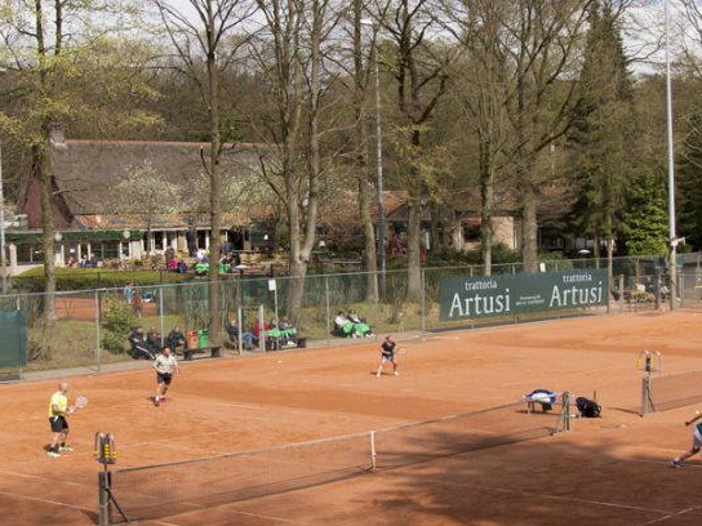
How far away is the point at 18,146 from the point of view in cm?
4110

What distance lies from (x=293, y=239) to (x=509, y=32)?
57.0 feet

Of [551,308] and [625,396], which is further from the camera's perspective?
[551,308]

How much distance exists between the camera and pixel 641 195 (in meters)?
74.0

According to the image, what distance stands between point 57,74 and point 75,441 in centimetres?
1860

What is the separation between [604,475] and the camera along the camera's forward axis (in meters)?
18.2

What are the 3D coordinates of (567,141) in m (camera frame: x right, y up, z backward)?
(15.59, 8.80, -72.57)

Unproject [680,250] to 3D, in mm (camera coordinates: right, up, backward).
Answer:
(25396, 944, -77308)

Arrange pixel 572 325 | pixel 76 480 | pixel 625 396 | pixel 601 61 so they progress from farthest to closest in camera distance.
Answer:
1. pixel 601 61
2. pixel 572 325
3. pixel 625 396
4. pixel 76 480

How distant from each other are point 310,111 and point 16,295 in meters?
16.0

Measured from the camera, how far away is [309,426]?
24291 mm

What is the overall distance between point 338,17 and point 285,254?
96.8 feet

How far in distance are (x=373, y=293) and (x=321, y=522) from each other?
30880mm

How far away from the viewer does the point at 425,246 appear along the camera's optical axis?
76.2m

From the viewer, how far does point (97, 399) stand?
29.0 metres

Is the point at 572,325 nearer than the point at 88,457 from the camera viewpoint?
No

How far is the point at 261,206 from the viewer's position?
70.0 meters

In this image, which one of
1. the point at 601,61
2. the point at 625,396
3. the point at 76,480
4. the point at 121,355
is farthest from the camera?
the point at 601,61

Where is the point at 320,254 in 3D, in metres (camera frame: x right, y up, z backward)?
(-2.20, 0.61, -73.37)

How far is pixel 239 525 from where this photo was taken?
51.2 ft

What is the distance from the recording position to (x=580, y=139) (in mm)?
71121

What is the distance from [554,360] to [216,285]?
525 inches

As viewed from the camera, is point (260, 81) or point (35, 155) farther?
point (260, 81)
